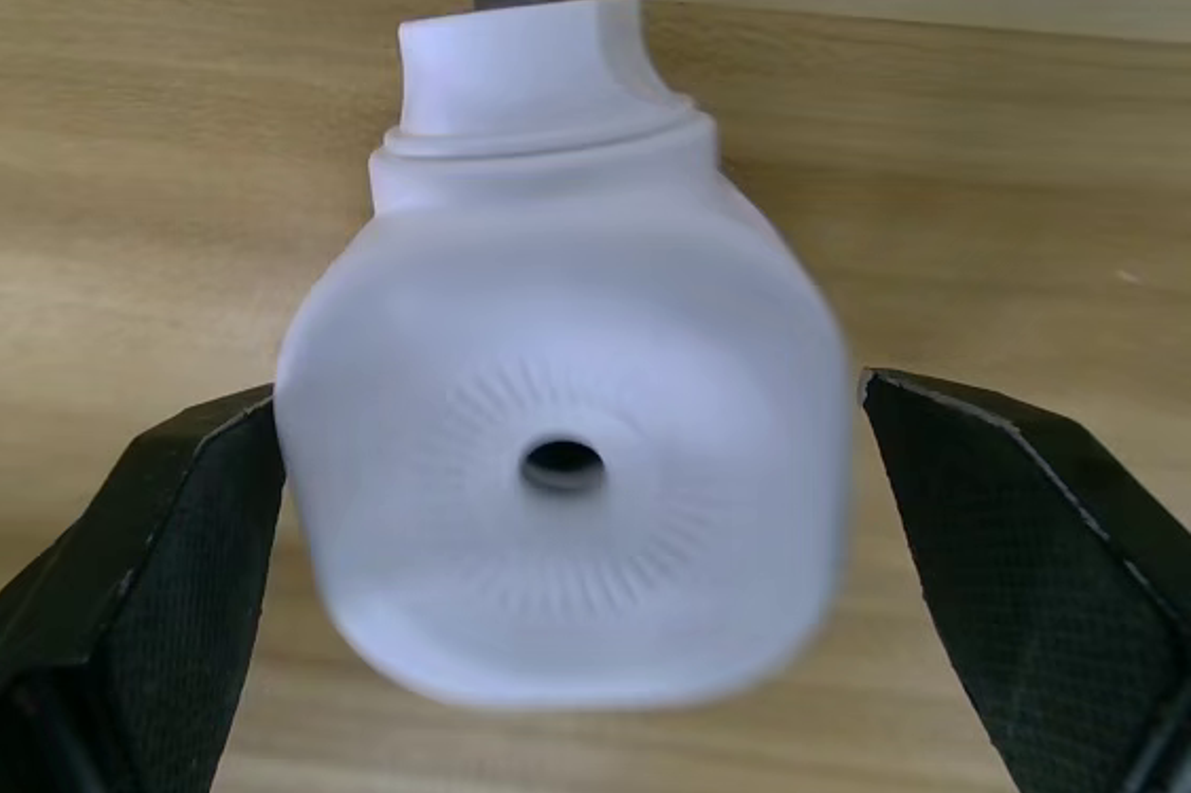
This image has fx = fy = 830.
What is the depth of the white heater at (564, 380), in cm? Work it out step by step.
True size: about 7.6 cm
Edge pixels: (544, 708), (588, 1)
Size in the image = sqrt((588 - 544)^2 + (708 - 1)^2) = 708 px
Depth = focal length * true size / size in the image = 830 * 7.6 / 708 = 8.9 cm
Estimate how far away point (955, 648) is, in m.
0.08
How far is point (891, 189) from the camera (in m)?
0.11
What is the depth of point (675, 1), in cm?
9.9
